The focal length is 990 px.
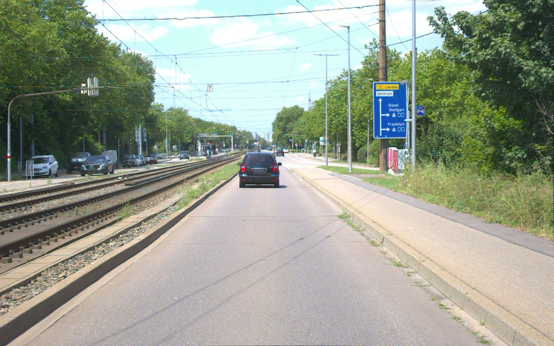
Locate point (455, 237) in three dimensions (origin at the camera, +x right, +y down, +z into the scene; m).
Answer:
(2.89, 1.09, 15.85)

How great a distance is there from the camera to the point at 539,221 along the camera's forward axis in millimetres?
16303

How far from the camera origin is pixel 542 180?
60.4ft

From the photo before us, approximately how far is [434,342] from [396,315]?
1385 millimetres

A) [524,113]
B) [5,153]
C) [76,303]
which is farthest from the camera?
[5,153]

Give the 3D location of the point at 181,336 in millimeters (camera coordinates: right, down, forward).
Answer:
(-795, 1405, 8364)

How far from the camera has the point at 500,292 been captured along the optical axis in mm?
10011

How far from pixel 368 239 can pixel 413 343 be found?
376 inches

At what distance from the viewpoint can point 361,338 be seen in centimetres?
843

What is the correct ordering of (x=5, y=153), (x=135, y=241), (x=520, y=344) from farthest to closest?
(x=5, y=153) > (x=135, y=241) > (x=520, y=344)

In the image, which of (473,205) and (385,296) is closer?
(385,296)

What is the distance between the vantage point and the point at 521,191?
714 inches

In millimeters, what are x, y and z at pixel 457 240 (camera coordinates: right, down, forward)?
(2847, 1105, 15445)

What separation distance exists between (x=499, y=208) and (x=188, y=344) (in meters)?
12.2

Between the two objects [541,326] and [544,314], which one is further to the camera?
[544,314]

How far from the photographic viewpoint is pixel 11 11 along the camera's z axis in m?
63.8

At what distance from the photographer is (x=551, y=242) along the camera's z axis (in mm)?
14504

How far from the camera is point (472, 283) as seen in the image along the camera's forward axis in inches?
417

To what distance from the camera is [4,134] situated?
79861 mm

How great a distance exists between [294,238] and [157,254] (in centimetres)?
352

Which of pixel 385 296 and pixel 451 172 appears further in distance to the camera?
pixel 451 172

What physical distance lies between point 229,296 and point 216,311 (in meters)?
1.00

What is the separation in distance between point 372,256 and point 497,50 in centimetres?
765
